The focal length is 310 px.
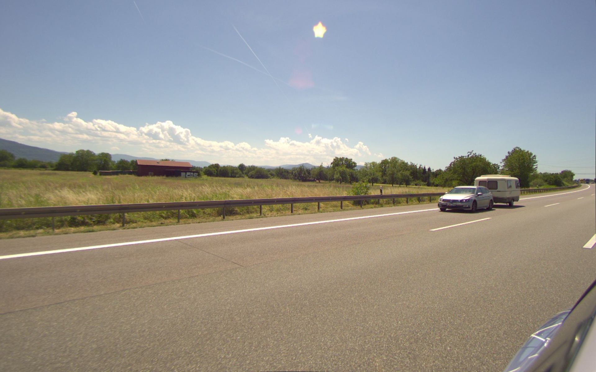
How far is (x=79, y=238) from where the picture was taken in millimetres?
8345

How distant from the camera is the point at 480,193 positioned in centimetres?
1728

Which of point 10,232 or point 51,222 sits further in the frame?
point 51,222

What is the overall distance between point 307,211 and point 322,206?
4595 mm

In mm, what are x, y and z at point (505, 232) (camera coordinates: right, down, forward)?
(6377, 1447, 9283)

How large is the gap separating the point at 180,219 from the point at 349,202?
12830 mm

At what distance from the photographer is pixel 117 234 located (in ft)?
29.2

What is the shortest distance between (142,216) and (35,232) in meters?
4.49

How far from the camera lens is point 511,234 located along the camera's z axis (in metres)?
8.96

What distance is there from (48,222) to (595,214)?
23108 mm

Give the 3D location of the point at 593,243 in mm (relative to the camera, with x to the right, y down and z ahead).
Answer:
(7362, 1445, 7575)

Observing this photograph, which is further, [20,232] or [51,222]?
[51,222]

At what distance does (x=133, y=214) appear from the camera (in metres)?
12.9

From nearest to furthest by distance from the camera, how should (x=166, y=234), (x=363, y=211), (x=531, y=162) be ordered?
(x=166, y=234)
(x=363, y=211)
(x=531, y=162)

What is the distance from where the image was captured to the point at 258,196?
16.9 m

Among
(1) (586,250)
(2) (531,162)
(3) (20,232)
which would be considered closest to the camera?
(1) (586,250)

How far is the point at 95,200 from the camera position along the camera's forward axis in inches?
498

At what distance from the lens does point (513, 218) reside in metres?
13.4

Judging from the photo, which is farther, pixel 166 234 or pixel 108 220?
pixel 108 220

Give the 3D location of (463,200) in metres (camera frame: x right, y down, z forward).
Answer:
(9.20, 0.96, 16.76)

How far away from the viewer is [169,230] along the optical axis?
9.81 metres

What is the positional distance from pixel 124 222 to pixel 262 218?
18.4 ft

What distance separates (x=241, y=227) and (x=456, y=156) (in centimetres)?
6706
